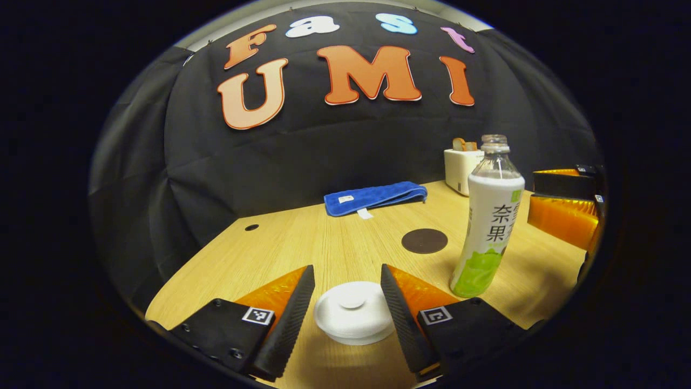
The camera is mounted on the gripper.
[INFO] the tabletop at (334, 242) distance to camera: 41 cm.
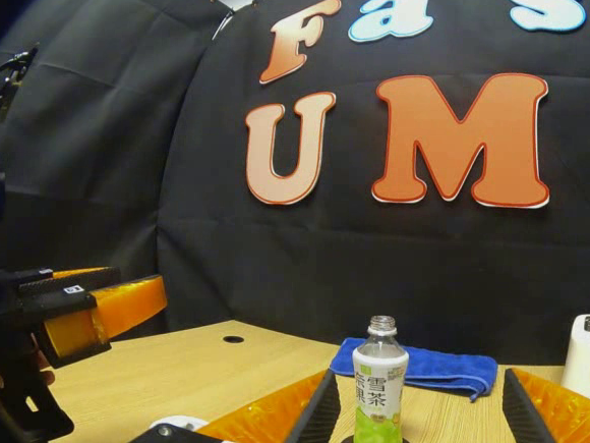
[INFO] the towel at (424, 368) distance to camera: 53 cm.
